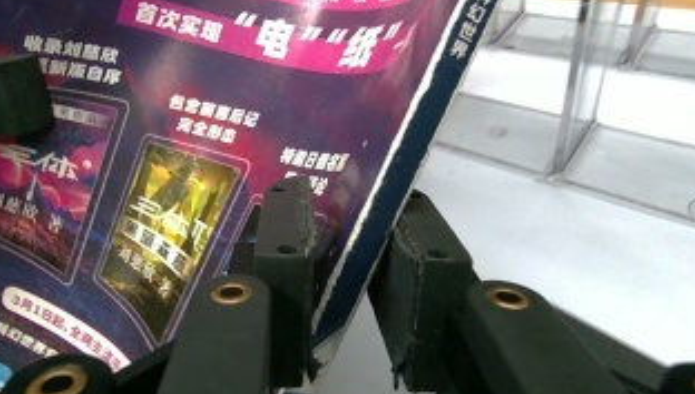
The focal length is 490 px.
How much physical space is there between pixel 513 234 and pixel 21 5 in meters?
0.214

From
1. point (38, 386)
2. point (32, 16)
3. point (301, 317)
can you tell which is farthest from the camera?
point (32, 16)

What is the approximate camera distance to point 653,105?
0.272 meters

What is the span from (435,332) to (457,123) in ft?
0.739

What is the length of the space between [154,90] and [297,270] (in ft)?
0.322

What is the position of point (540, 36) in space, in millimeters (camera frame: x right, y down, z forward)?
(125, -105, 330)

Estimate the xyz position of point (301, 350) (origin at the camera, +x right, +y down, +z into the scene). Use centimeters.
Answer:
(-0.7, 2.4, 7.6)

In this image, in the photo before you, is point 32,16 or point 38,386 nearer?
point 38,386

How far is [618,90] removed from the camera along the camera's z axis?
285 mm

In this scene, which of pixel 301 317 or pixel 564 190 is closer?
pixel 301 317

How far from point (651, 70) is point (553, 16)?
0.081 metres

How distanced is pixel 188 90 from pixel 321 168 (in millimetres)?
54

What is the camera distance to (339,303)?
0.087 m

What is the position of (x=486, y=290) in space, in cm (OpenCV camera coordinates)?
(2.0, 1.4, 7.4)

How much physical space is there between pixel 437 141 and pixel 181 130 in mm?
173

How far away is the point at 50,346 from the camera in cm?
15.6

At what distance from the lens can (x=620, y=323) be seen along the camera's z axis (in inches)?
7.75

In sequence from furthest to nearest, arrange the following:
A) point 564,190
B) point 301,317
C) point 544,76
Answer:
point 544,76
point 564,190
point 301,317

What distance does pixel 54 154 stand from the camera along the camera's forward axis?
149 mm

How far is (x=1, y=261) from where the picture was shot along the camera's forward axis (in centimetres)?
15.5

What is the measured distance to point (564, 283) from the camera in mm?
212

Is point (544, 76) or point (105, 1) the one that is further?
point (544, 76)

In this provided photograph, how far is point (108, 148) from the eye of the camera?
0.485ft
